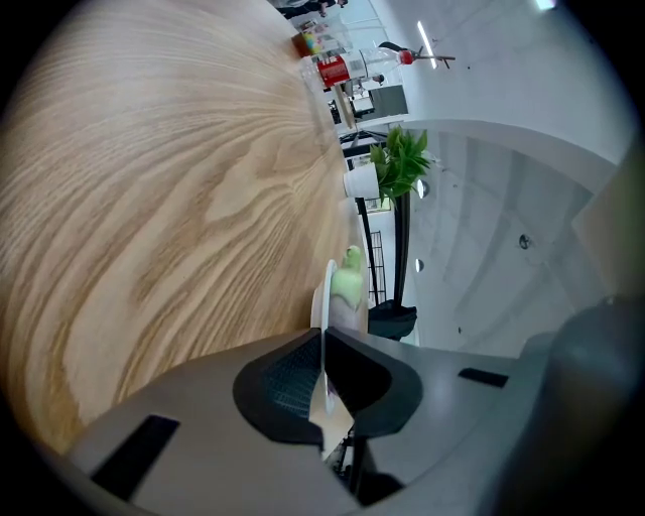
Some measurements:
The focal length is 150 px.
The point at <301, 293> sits 150 millimetres from the camera.
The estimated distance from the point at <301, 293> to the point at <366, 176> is 373 millimetres.
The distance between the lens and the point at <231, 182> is 80 millimetres.
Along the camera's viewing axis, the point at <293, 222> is 148 millimetres out.
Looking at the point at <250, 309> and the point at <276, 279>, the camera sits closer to the point at <250, 309>.
